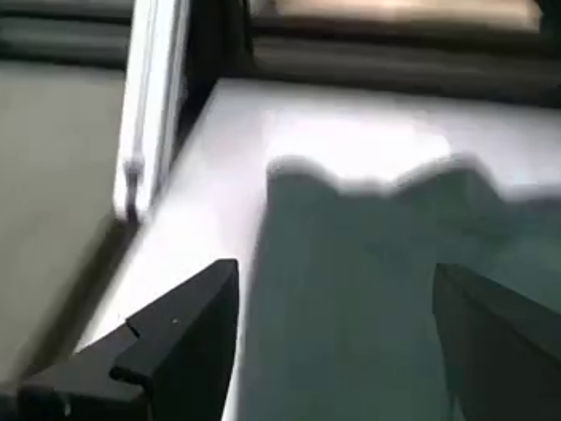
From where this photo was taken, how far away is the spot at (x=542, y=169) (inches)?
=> around 9.5 inches
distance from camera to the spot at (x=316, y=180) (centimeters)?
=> around 24.6 centimeters
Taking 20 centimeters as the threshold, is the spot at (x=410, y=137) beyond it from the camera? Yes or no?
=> yes
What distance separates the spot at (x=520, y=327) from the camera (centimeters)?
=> around 7.4 centimeters
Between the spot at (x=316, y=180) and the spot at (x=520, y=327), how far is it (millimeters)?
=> around 176 millimeters
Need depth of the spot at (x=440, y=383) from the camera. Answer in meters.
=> around 0.177 meters
